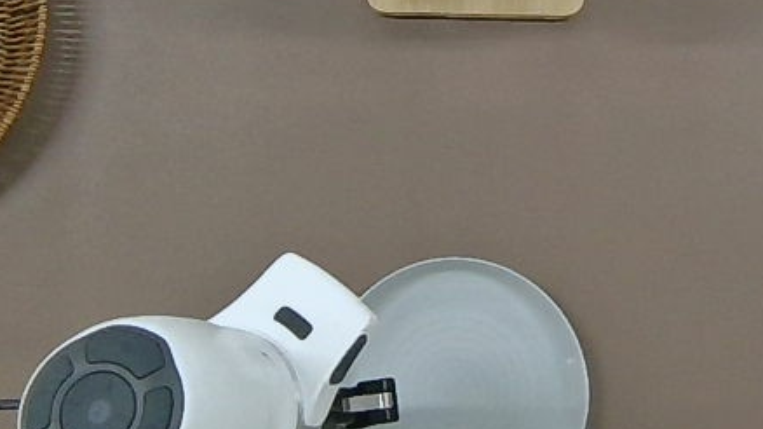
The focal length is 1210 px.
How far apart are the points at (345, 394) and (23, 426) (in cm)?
25.8
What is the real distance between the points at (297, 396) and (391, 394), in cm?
13.9
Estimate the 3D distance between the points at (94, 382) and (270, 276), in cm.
16.4
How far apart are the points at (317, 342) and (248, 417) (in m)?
0.095
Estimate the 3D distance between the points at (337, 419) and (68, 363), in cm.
23.1
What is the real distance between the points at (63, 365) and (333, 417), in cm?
22.6
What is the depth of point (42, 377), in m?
0.501
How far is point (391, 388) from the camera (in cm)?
74.9
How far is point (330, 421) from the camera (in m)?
0.690
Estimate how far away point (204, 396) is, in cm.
50.8
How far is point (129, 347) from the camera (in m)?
0.504
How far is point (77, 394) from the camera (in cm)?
49.5
